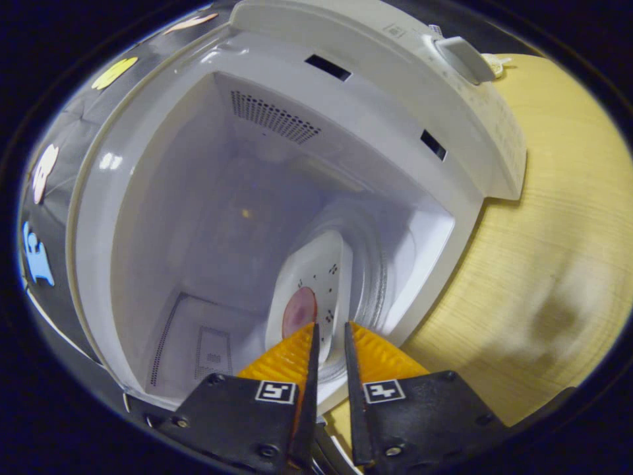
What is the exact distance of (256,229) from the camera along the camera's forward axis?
1.234 feet

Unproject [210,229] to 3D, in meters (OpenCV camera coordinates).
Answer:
(-0.188, -0.016, 0.341)

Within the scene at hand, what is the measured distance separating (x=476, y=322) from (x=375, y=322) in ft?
0.293

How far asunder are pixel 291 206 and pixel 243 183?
101 mm

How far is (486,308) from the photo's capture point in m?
0.120

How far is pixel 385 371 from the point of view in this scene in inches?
2.94

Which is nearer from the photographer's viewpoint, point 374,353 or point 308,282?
point 374,353

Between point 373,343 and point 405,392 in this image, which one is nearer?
point 405,392

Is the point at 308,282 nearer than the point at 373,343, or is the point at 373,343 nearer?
the point at 373,343

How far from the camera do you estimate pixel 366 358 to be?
89mm

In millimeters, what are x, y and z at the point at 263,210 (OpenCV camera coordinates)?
(-96, -56, 372)

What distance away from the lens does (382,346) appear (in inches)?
3.95

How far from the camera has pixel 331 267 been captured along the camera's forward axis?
0.179 m

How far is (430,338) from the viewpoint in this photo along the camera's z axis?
15.5cm

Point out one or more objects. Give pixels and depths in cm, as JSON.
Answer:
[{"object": "plate", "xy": [316, 277], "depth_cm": 19.7}, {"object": "food", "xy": [299, 310], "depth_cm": 20.1}]

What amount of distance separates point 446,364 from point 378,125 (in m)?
0.210

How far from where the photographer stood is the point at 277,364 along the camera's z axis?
83mm

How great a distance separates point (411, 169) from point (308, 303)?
0.507ft
